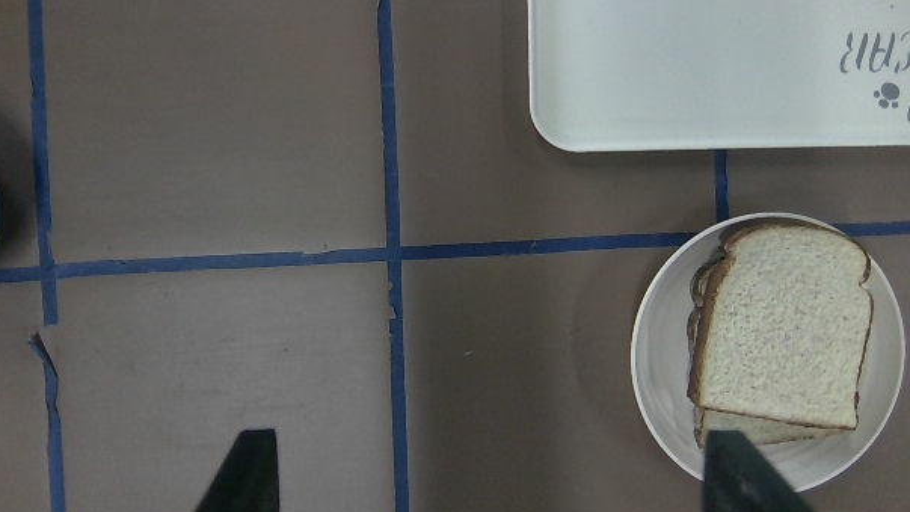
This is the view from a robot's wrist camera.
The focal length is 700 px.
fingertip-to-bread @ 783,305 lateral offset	right: 8.9 in
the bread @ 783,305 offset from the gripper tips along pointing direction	12.5 in
